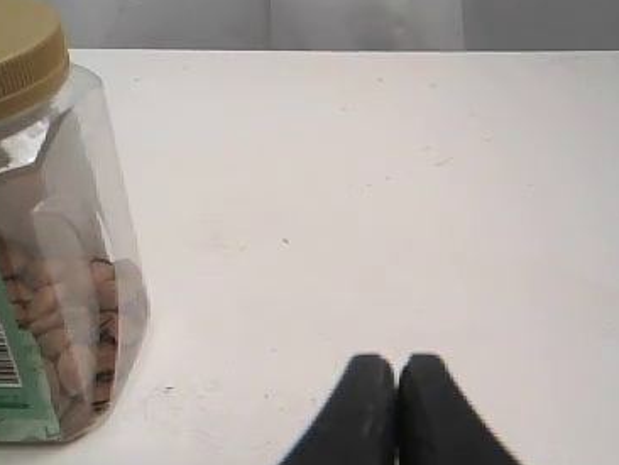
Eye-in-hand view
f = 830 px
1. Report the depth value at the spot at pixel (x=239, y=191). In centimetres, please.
Somewhere near 51.4 cm.
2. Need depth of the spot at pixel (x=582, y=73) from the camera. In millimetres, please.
Close to 634 mm.
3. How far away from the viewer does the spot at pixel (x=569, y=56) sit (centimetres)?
Looks like 66.2 cm.
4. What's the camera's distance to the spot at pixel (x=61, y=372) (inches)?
It's about 13.3 in away.
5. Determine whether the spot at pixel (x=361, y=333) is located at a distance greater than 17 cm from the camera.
Yes
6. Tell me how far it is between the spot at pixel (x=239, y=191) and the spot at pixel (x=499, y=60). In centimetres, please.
27.1 cm
